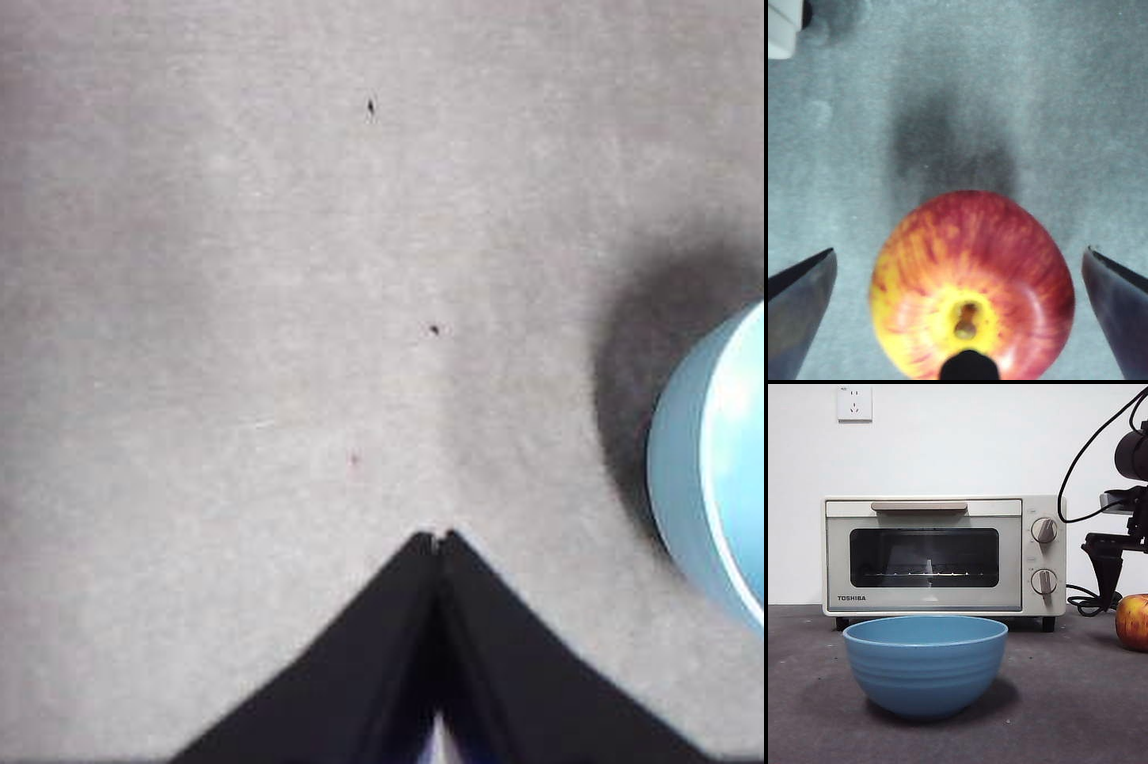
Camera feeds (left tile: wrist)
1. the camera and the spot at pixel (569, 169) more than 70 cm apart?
No
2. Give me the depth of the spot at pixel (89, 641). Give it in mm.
Somewhere near 271 mm.
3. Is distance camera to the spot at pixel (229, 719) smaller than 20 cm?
Yes
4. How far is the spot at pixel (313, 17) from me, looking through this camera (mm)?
I'd say 319 mm.
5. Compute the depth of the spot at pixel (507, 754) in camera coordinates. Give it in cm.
I'd estimate 8.0 cm.
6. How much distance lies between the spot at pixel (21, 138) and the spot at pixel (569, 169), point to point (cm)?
It's about 17.8 cm.
